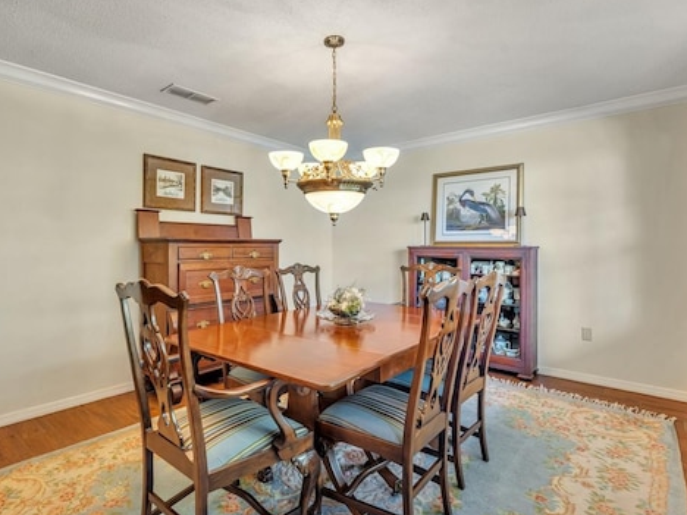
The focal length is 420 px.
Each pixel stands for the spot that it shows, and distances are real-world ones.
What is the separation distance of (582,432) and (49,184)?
13.1ft

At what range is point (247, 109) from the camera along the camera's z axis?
11.5 ft

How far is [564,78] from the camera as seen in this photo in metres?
2.98

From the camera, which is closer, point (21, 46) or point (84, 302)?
point (21, 46)

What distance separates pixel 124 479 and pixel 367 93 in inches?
115

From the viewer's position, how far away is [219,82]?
293 cm

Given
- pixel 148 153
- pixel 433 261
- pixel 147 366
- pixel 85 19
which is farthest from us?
pixel 433 261

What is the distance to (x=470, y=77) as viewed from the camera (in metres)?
2.92

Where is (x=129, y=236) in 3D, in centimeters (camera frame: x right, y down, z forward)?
(-177, -17, 337)

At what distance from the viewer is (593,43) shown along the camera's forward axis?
2472mm

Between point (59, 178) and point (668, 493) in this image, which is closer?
point (668, 493)

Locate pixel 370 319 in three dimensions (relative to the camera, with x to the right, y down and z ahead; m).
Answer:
(0.16, 0.37, 2.53)

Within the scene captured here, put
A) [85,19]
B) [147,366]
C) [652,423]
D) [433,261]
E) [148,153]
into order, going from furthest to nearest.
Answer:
[433,261] → [148,153] → [652,423] → [85,19] → [147,366]

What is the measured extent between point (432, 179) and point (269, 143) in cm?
182

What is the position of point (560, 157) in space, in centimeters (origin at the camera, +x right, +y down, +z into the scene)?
(194, -90, 383)

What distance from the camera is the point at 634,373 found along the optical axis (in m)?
3.54

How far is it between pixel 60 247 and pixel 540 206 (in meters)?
4.04

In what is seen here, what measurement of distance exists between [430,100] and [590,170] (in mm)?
1552

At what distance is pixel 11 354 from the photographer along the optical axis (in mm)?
2766

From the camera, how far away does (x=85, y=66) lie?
2651 millimetres

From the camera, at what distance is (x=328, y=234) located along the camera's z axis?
17.6 ft

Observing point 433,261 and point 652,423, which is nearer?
point 652,423

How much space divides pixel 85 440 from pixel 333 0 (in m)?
2.89
